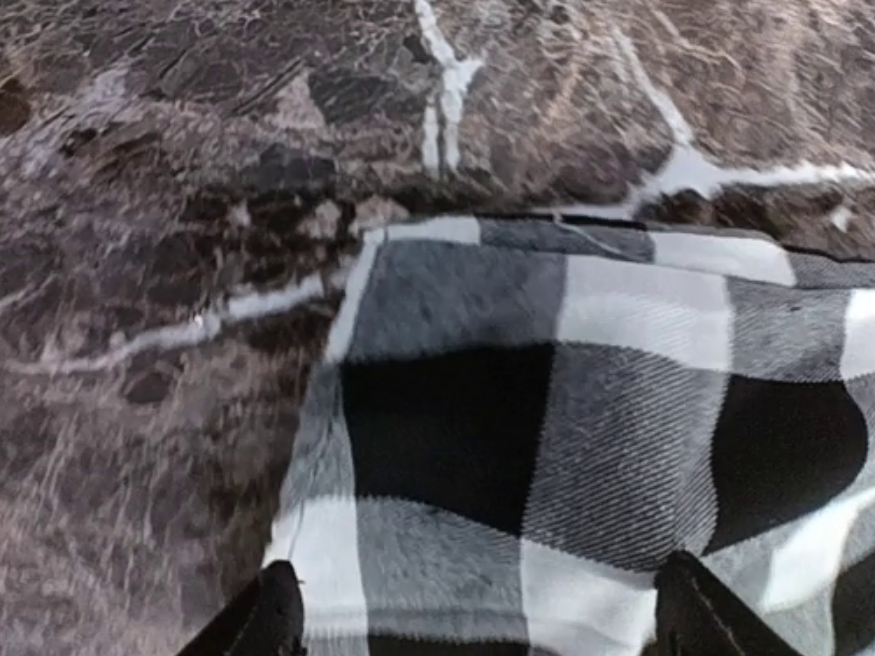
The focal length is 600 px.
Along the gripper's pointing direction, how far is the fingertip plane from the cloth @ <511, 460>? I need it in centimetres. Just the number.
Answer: 3.8
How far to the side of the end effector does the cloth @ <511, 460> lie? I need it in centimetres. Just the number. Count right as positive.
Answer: 0.7
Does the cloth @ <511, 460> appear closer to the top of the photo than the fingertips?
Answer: yes
